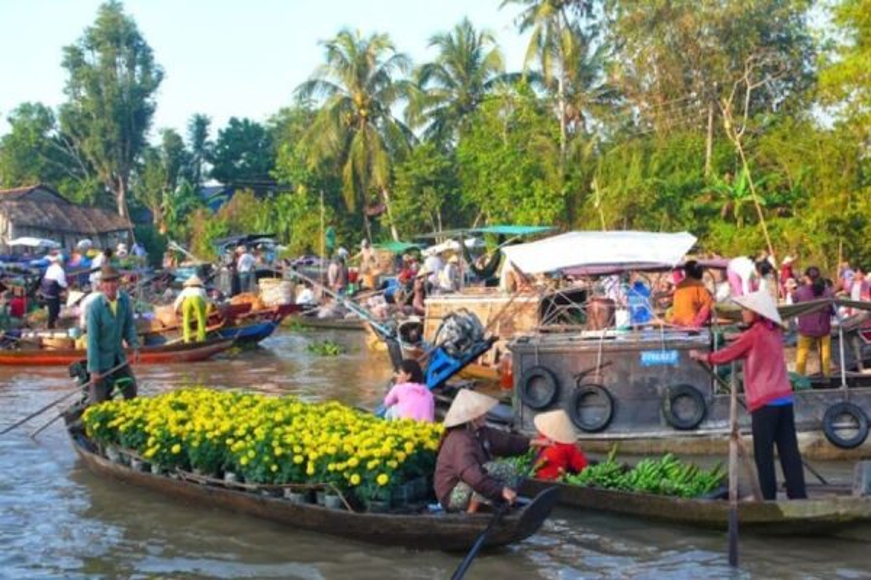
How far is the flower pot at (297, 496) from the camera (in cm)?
748.0
